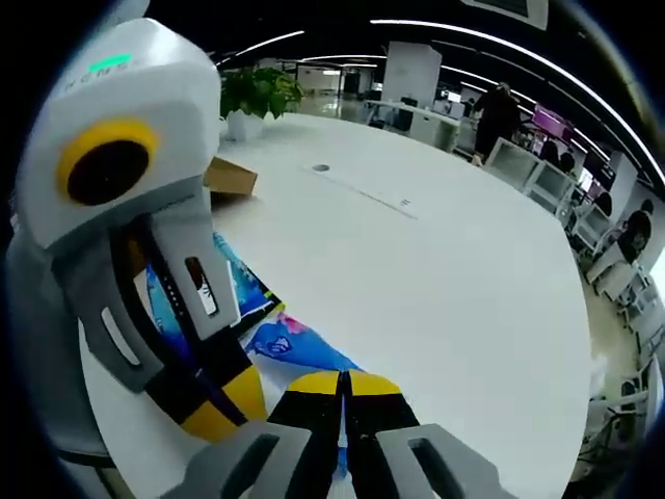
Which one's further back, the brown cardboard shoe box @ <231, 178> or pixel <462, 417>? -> The brown cardboard shoe box @ <231, 178>
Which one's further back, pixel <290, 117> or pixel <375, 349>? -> Pixel <290, 117>
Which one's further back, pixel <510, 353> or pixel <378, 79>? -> Pixel <378, 79>
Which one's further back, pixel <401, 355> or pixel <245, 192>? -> Pixel <245, 192>
